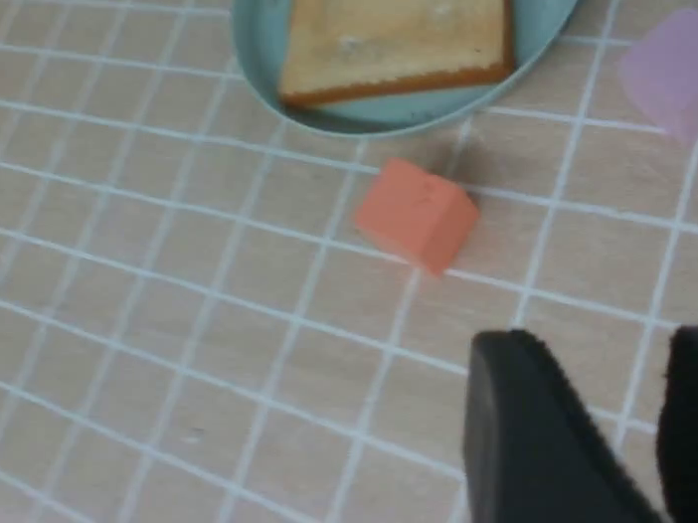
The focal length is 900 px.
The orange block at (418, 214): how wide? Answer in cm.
Around 5cm, I'd say.
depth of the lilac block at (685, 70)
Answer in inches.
14in from the camera.
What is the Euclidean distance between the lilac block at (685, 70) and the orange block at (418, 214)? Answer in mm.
Straight line: 117mm.
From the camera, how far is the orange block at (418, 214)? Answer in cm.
It's roughly 38cm from the lens.
